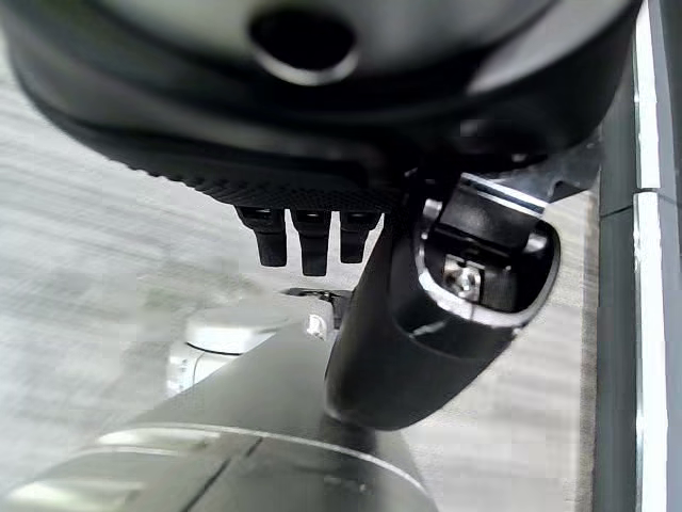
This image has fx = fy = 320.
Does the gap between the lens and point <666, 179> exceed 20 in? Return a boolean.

True

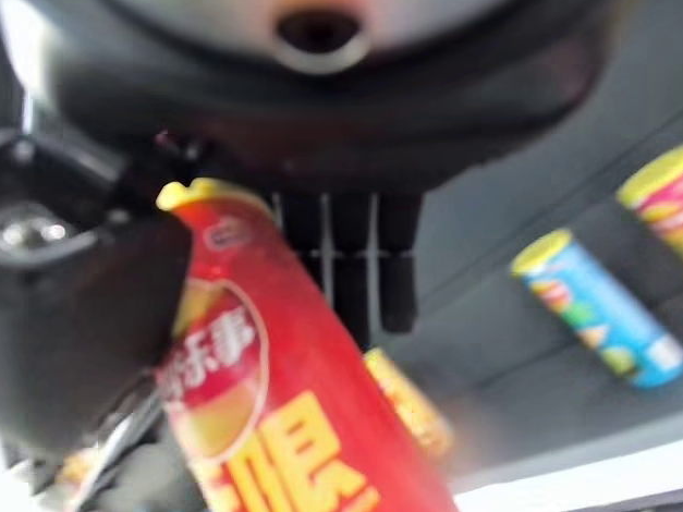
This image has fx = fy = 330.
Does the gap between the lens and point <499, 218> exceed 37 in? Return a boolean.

False

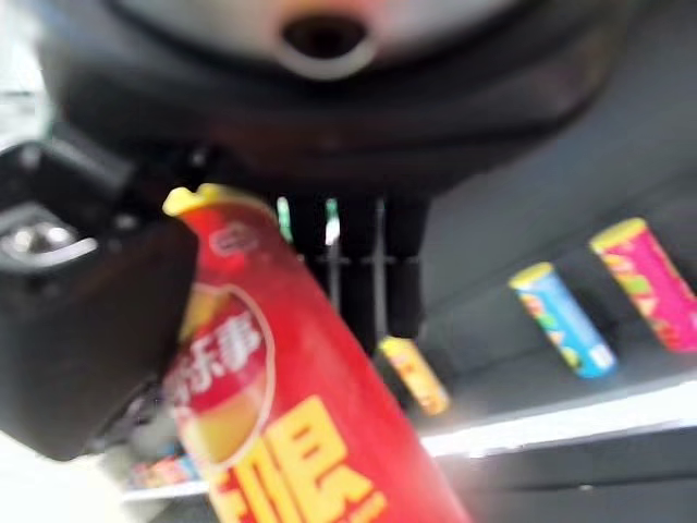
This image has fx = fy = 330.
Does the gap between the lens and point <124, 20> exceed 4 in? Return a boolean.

False

